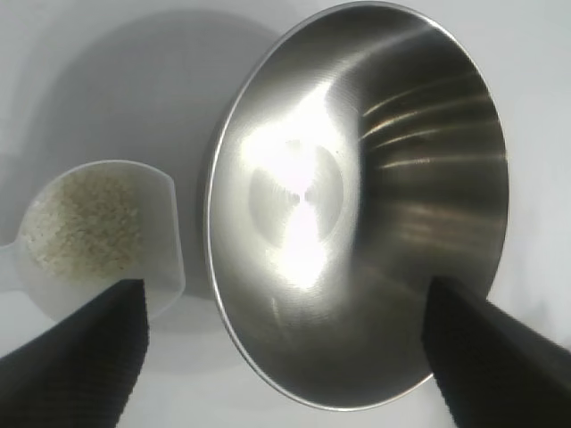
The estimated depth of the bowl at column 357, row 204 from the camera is 32 centimetres.
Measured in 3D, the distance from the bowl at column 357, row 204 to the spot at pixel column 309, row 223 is 4 centimetres.
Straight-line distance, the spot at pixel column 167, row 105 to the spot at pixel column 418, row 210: 17 centimetres.
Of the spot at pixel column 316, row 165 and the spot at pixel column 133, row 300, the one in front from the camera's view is the spot at pixel column 133, row 300.
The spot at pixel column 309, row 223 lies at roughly 31 centimetres from the camera.
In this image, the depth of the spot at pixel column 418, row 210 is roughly 31 centimetres.
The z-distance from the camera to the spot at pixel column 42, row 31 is 23 centimetres.
